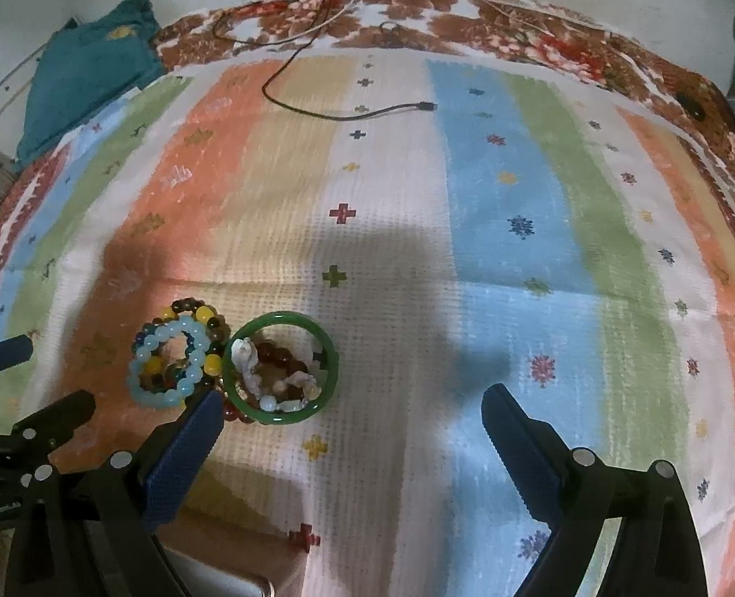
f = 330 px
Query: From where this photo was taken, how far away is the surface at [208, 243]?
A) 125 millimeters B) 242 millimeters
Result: B) 242 millimeters
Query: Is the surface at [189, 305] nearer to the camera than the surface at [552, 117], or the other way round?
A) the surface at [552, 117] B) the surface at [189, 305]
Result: B) the surface at [189, 305]
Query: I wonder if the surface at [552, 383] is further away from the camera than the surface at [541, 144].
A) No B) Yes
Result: A) No
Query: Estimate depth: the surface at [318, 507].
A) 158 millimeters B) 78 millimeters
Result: A) 158 millimeters
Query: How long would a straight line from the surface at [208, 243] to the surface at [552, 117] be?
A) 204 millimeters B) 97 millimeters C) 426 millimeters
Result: C) 426 millimeters
